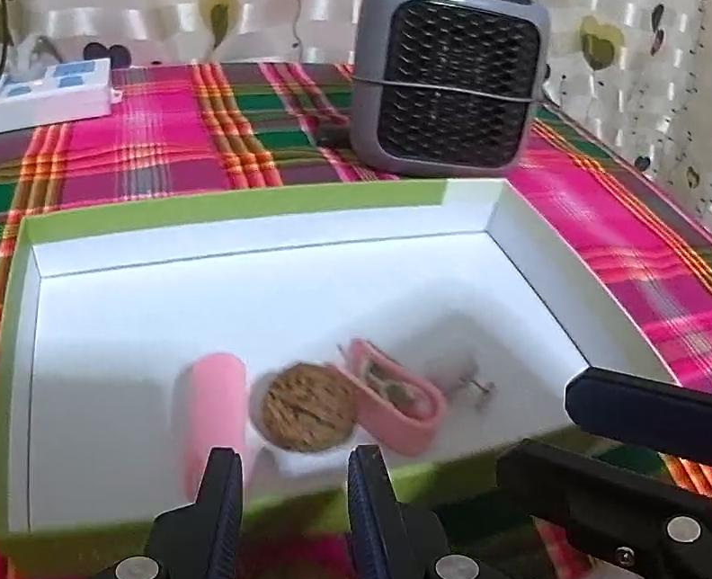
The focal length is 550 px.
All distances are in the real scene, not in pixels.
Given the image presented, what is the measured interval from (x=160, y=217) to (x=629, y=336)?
208 mm

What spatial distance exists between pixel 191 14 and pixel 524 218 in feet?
1.222

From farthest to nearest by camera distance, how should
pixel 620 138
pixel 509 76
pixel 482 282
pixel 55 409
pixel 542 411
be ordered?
pixel 620 138 > pixel 509 76 > pixel 482 282 > pixel 542 411 > pixel 55 409

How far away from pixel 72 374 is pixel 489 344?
0.174m

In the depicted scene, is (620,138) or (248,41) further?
(620,138)

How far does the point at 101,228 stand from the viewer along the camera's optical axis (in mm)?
221

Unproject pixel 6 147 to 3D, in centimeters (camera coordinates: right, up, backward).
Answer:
(-23.7, 10.2, -31.8)

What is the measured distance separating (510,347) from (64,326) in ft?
0.631

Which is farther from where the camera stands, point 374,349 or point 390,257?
point 390,257

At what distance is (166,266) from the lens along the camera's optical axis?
242 mm

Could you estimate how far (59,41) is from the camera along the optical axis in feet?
1.344

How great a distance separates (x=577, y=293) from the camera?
24.5 cm

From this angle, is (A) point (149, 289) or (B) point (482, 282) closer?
(A) point (149, 289)

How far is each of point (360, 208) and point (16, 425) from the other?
17.9cm

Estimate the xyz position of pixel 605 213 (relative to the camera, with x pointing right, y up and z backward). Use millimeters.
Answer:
(179, 55, -366)

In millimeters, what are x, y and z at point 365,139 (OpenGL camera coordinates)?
(7, 90, -327)

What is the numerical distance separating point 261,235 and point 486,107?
161 mm

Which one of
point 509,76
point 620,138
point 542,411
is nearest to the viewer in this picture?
point 542,411

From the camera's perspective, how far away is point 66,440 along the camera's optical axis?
16.7cm

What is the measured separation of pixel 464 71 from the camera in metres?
0.303

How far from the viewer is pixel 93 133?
34.5cm

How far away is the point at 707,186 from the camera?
77.7 centimetres

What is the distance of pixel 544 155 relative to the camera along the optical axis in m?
0.425
